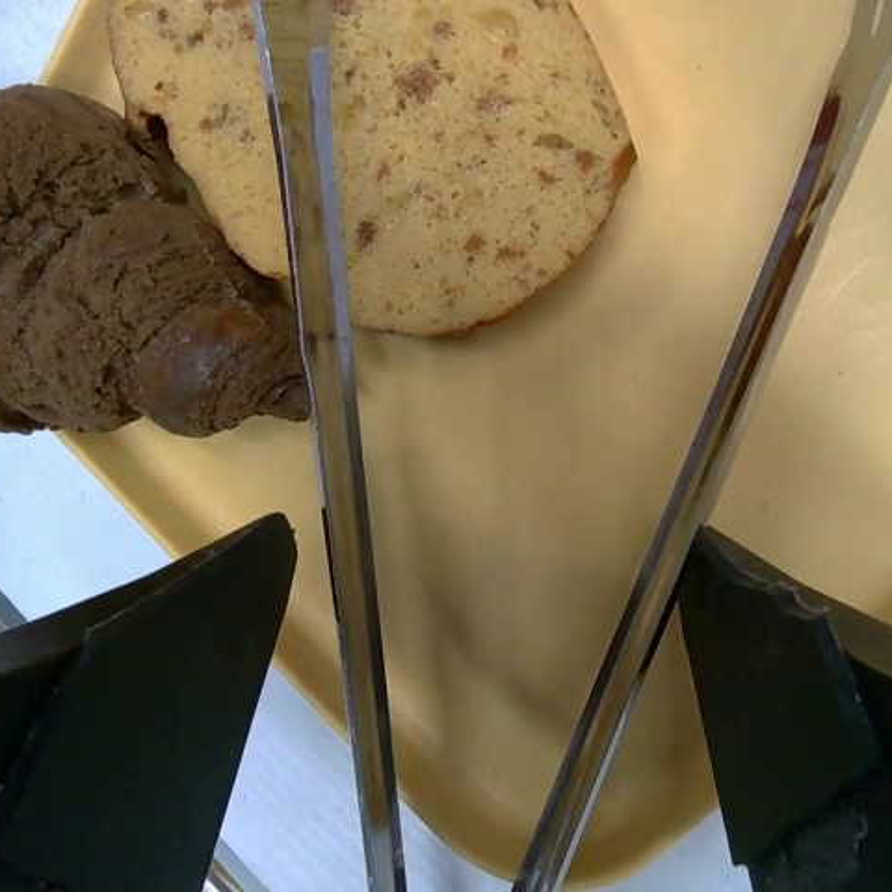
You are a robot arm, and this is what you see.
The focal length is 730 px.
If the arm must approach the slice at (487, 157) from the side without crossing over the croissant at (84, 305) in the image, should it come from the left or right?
Right
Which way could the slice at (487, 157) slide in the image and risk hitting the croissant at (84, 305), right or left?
Left
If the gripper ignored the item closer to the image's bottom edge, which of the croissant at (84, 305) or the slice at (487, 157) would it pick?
The slice
